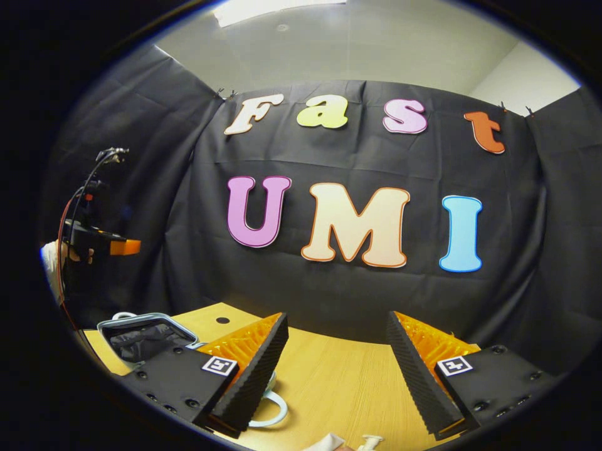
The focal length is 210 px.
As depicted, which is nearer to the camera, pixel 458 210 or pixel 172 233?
pixel 458 210

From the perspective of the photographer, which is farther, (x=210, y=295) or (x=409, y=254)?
(x=210, y=295)

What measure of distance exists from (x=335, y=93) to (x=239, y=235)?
3.103ft

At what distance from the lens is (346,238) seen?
2.292 feet

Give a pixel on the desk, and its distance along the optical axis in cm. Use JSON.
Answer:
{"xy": [340, 381], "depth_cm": 38.3}

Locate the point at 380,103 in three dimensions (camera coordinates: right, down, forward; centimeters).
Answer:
(35.3, -70.0, 77.3)

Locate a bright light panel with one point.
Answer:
(271,9)

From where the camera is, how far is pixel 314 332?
27.10 inches

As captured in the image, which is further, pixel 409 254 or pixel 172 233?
pixel 172 233

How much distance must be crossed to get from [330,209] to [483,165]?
704 millimetres

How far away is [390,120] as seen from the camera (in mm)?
737

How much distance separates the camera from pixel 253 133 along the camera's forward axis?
0.920 meters

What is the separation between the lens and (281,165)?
81.8 cm

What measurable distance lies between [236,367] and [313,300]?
68.5 cm

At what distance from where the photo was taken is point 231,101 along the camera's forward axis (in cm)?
109.6

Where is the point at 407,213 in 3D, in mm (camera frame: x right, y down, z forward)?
(379, -53, 649)

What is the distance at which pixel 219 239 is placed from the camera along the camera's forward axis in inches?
33.66

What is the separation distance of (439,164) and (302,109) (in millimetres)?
721

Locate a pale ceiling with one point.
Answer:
(340, 49)

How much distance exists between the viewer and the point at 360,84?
32.67 inches
